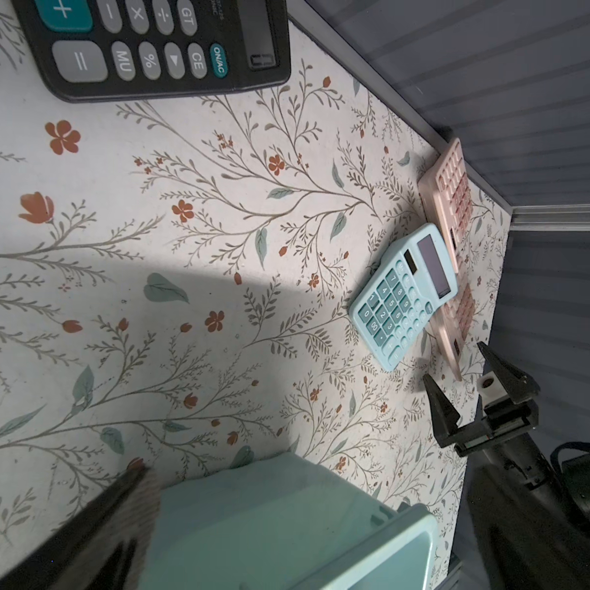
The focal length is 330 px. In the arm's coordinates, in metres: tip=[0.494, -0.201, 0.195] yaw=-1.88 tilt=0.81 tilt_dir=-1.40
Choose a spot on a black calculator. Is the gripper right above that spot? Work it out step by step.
Black calculator: at (111, 50)
Where the gripper would land: (129, 349)
Error right in the picture ~ -0.005 m
Error up in the picture ~ 0.163 m
Picture right, in the arm's axes = (cos(yaw), sin(yaw)) = (cos(-1.88), sin(-1.88)) = (-0.304, -0.953)
Picture up, in the arm's axes = (-sin(yaw), cos(yaw)) = (0.953, -0.304)
Move = error right * picture right + error up * picture up = -0.005 * (-0.304, -0.953) + 0.163 * (0.953, -0.304) = (0.157, -0.045) m
New position = tip + move = (0.494, -0.201) + (0.157, -0.045) = (0.651, -0.246) m
Length of the move = sqrt(0.157**2 + (-0.045)**2) = 0.163 m
Lined up (within 0.02 m)? 0.163 >= 0.02, so no
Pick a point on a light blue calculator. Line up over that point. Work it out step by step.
Light blue calculator: at (413, 285)
Where the gripper would land: (129, 349)
Error right in the picture ~ 0.308 m
Error up in the picture ~ 0.020 m
Picture right, in the arm's axes = (cos(yaw), sin(yaw)) = (cos(-1.88), sin(-1.88)) = (-0.304, -0.953)
Picture up, in the arm's axes = (-sin(yaw), cos(yaw)) = (0.953, -0.304)
Move = error right * picture right + error up * picture up = 0.308 * (-0.304, -0.953) + 0.020 * (0.953, -0.304) = (-0.075, -0.300) m
New position = tip + move = (0.494, -0.201) + (-0.075, -0.300) = (0.419, -0.501) m
Length of the move = sqrt((-0.075)**2 + (-0.300)**2) = 0.309 m
Lined up to begin with (within 0.02 m)? 0.309 >= 0.02, so no
